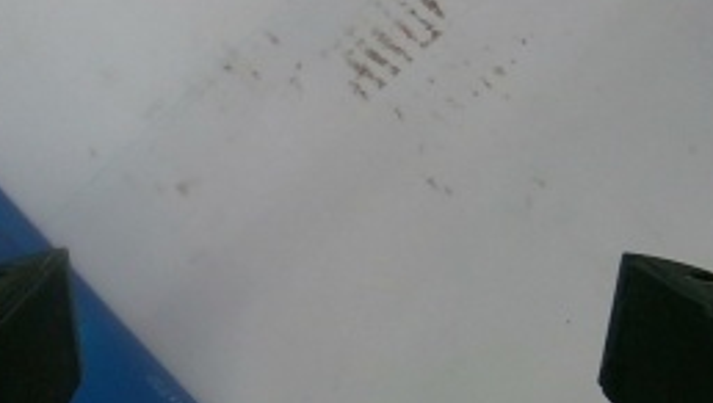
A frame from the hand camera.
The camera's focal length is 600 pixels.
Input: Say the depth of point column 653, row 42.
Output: approximately 14.7 inches
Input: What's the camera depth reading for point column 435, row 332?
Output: approximately 13.5 inches
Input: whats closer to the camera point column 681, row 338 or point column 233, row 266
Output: point column 681, row 338
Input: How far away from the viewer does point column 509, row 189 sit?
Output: approximately 14.0 inches
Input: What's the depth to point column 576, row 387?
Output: approximately 13.6 inches
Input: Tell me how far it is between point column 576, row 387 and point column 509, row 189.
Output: approximately 4.6 inches
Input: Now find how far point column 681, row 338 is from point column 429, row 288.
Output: approximately 10.4 inches
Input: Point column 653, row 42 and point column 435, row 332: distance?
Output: approximately 8.3 inches
